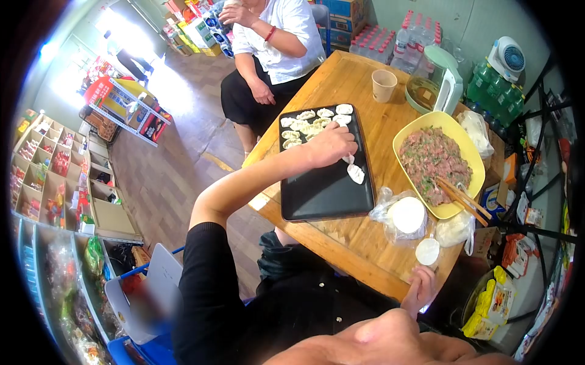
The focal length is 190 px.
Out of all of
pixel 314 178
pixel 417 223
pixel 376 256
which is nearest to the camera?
pixel 417 223

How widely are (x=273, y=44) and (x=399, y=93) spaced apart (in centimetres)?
48.2

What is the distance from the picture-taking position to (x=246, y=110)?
79.0 cm

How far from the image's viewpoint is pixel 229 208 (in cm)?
33.6

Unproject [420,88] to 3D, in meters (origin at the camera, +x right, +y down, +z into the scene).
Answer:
(0.401, -0.316, 0.447)

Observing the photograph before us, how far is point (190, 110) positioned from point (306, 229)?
74.12 inches

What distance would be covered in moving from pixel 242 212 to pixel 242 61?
0.896m

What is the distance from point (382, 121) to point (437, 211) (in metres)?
0.290

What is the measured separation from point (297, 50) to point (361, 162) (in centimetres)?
48.4

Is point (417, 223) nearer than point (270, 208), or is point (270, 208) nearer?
point (417, 223)

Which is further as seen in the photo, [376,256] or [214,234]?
[376,256]

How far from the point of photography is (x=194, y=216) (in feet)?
0.990

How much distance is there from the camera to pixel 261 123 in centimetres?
88.5

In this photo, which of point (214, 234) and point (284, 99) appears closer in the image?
point (214, 234)

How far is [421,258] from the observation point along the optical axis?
0.364m

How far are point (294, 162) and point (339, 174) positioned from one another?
5.58 inches

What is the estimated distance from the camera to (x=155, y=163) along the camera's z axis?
1.561 m

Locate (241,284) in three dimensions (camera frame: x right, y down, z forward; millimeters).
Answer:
(-355, 639, 1055)

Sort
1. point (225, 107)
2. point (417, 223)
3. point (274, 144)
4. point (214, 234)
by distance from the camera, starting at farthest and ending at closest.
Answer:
point (225, 107)
point (274, 144)
point (417, 223)
point (214, 234)

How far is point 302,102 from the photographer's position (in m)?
0.552

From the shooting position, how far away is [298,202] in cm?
46.6

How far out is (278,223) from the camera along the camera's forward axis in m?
0.473

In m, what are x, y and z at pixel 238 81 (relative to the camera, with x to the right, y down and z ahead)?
(-0.262, -0.468, 0.717)
